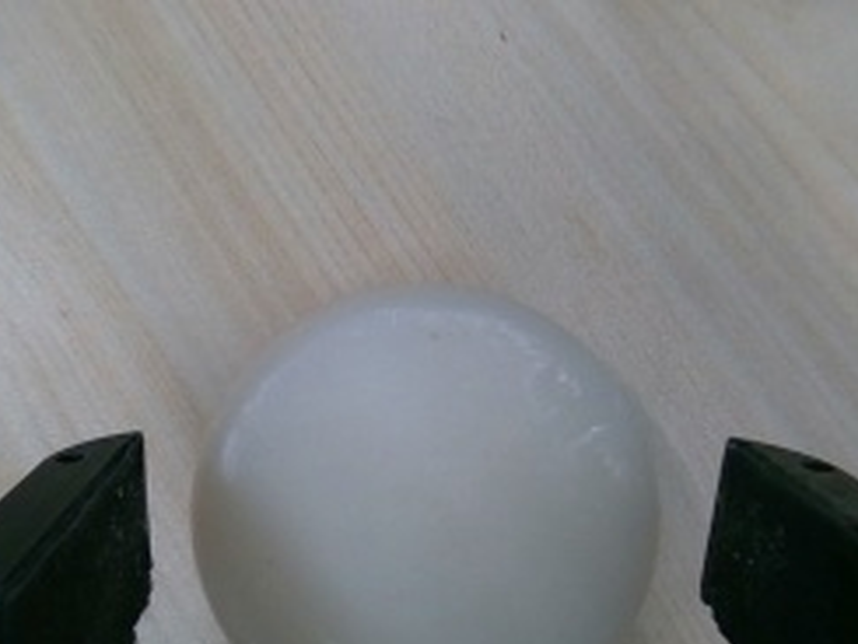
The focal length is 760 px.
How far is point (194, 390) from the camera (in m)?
0.137
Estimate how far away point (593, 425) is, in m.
0.101
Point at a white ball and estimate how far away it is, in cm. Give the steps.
Pixel: (429, 498)
Edge pixels: (226, 417), (627, 618)
Apparent size = √((627 − 226)² + (618 − 417)²) = 449 px
Actual size ≈ 6.0 cm
Distance = focal length × actual size / apparent size = 760 × 6.0 / 449 = 10.2 cm
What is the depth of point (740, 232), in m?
0.137
